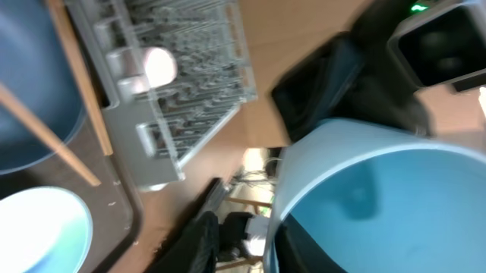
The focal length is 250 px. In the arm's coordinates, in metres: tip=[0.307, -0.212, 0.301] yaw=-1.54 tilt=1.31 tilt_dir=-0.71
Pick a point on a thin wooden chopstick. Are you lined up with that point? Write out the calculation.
Thin wooden chopstick: at (16, 107)
Going straight down, the gripper lands: left of the image
Offset right in the image ≈ 0.032 m
Offset up in the image ≈ 0.110 m
Image right, in the arm's axes = (cos(yaw), sin(yaw)) = (cos(-1.54), sin(-1.54)) = (0.031, -1.000)
Image up, in the arm's axes = (-sin(yaw), cos(yaw)) = (1.000, 0.031)
Move = offset right × image right + offset up × image up = 0.032 × (0.031, -1.000) + 0.110 × (1.000, 0.031) = (0.111, -0.029) m
New position = tip + move = (0.307, -0.212) + (0.111, -0.029) = (0.418, -0.241) m
Length of the move = √(0.111² + (-0.029)²) = 0.115 m
Lined up (within 0.02 m)? 0.115 ≥ 0.02, so no
